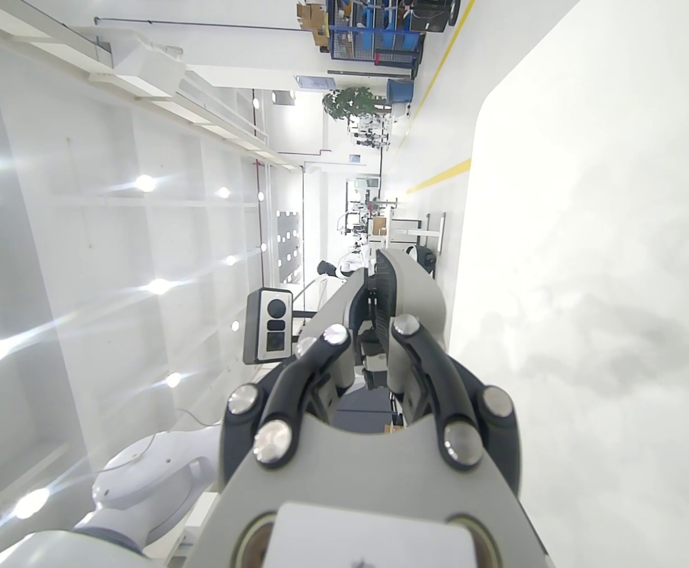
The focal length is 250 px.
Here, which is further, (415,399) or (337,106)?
(337,106)

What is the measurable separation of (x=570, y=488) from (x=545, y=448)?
3.7cm

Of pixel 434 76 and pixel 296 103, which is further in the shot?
pixel 296 103

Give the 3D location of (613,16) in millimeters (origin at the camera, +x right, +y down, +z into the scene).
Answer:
(247, -247, 182)

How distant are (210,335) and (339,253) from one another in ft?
11.549

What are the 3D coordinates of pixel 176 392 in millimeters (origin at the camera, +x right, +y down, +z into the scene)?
(-2903, 1874, 4979)

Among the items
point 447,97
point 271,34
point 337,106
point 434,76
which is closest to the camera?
point 447,97

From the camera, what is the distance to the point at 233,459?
2.68 inches

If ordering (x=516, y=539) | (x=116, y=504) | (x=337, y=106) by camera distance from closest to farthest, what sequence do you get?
(x=516, y=539)
(x=116, y=504)
(x=337, y=106)

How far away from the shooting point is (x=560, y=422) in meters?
0.246

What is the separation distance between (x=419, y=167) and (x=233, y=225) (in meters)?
4.393

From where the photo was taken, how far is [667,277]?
0.151m

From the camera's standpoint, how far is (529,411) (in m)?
0.293

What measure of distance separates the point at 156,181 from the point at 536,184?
563.1 centimetres

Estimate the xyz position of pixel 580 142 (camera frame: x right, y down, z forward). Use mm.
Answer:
(244, -147, 222)

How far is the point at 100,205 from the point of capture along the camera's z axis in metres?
3.832

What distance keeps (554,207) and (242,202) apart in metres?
6.855

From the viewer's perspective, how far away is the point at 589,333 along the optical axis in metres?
0.212

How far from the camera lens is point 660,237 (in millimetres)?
155

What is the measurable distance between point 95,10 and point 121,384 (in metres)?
5.654

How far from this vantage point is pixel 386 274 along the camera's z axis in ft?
0.351

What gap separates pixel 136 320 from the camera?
14.243 ft
